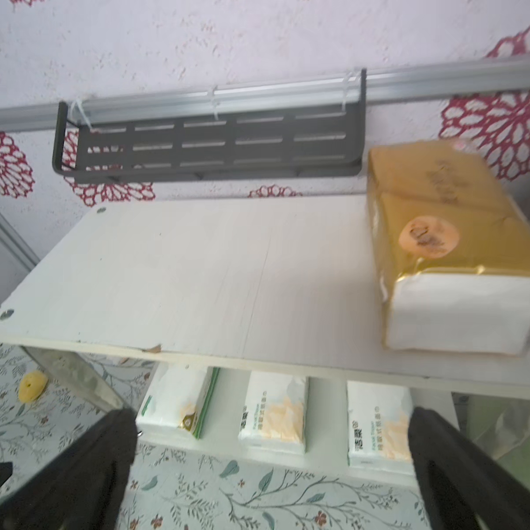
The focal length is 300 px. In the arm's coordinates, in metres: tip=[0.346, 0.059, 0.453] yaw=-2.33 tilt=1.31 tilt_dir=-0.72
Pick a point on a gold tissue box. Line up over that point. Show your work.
Gold tissue box: pixel (471, 278)
Going straight down, the gripper lands at: (301, 503)
Error right in the picture ≈ 0.101 m
Error up in the picture ≈ 0.072 m
Picture right, in the arm's axes = (cos(yaw), sin(yaw)) = (cos(-2.33), sin(-2.33)) = (-0.688, -0.725)
Picture up, in the arm's axes = (-sin(yaw), cos(yaw)) = (0.725, -0.688)
Move = error right · picture right + error up · picture up = 0.101 · (-0.688, -0.725) + 0.072 · (0.725, -0.688) = (-0.017, -0.123) m
Goal = tip + move = (0.346, 0.059) + (-0.017, -0.123) = (0.329, -0.064) m
Distance to move = √((-0.017)² + (-0.123)²) = 0.124 m
Already lined up (within 0.02 m)? 0.124 ≥ 0.02, so no
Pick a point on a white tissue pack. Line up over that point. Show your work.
White tissue pack: pixel (276, 394)
Going straight down, the gripper lands at: (301, 503)
Error right in the picture ≈ -0.045 m
Error up in the picture ≈ 0.162 m
Picture right, in the arm's axes = (cos(yaw), sin(yaw)) = (cos(-2.33), sin(-2.33)) = (-0.688, -0.725)
Picture up, in the arm's axes = (-sin(yaw), cos(yaw)) = (0.725, -0.688)
Move = error right · picture right + error up · picture up = -0.045 · (-0.688, -0.725) + 0.162 · (0.725, -0.688) = (0.148, -0.079) m
Goal = tip + move = (0.346, 0.059) + (0.148, -0.079) = (0.494, -0.020) m
Distance to move = √(0.148² + (-0.079)²) = 0.168 m
Already lined up (within 0.02 m)? 0.168 ≥ 0.02, so no
